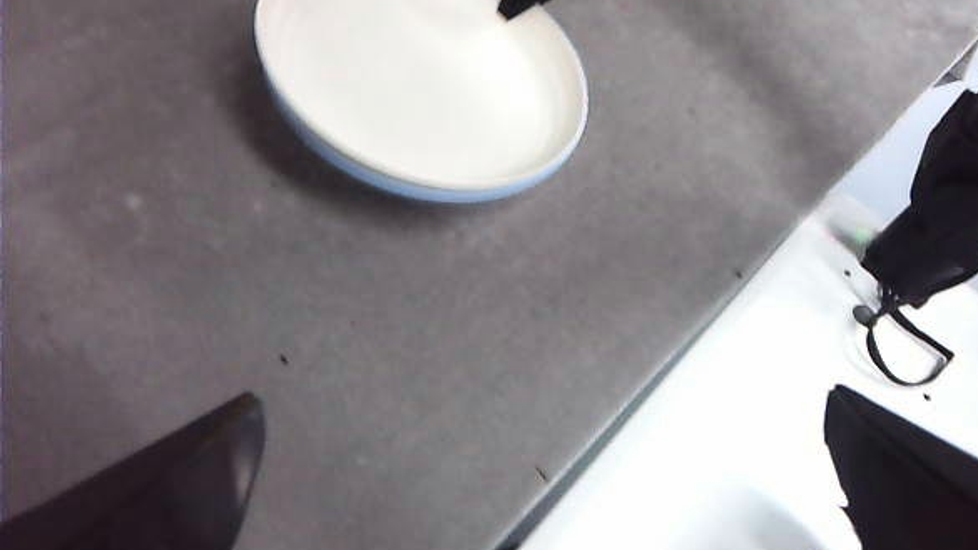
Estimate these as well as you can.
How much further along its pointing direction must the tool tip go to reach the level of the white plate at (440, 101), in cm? Around 43.2 centimeters forward.
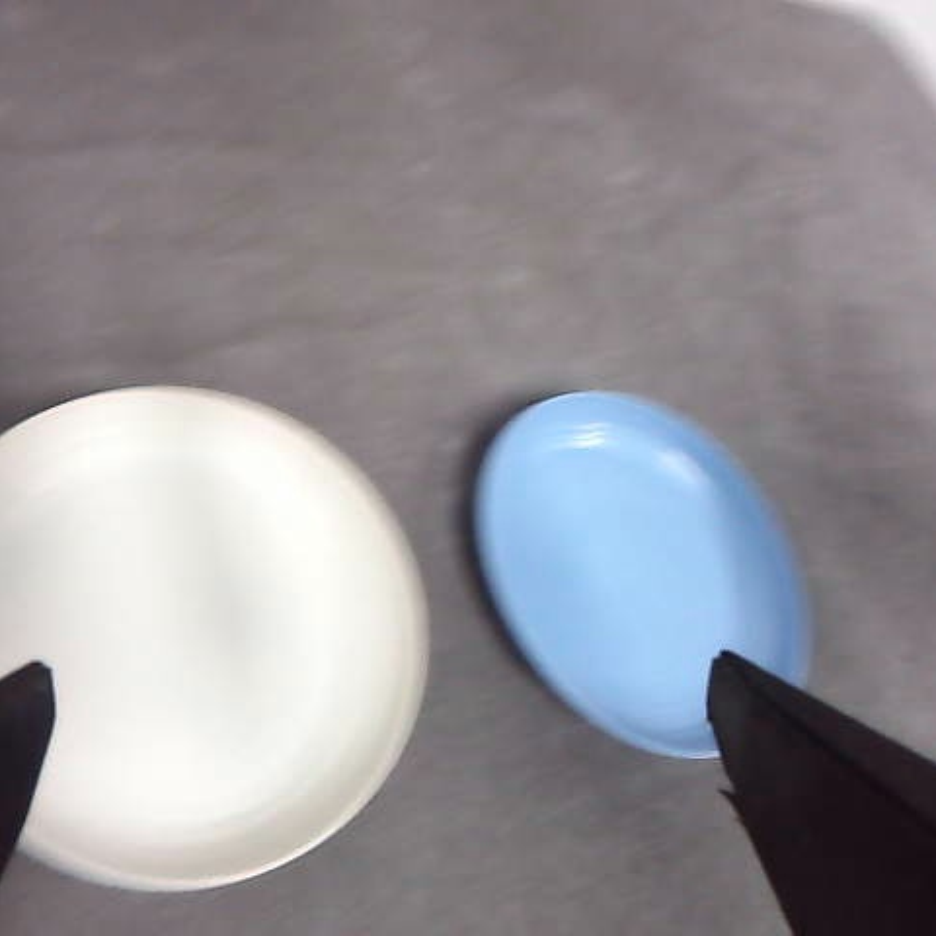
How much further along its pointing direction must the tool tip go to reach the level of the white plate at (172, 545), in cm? Around 25.1 centimeters forward.
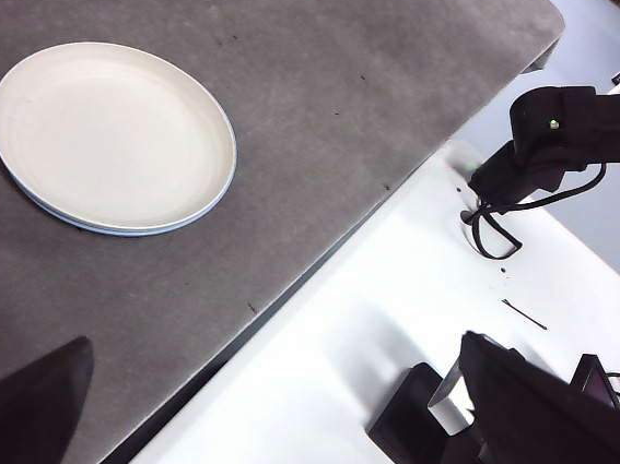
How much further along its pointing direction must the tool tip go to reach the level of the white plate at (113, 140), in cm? Around 35.4 centimeters forward.
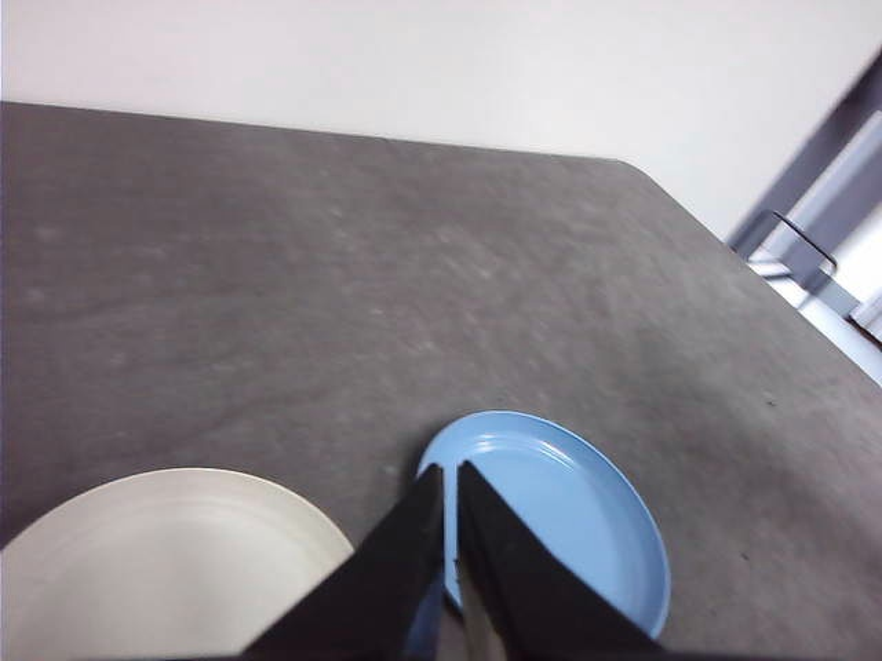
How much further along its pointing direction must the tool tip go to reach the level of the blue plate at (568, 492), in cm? Around 32.9 centimeters forward.
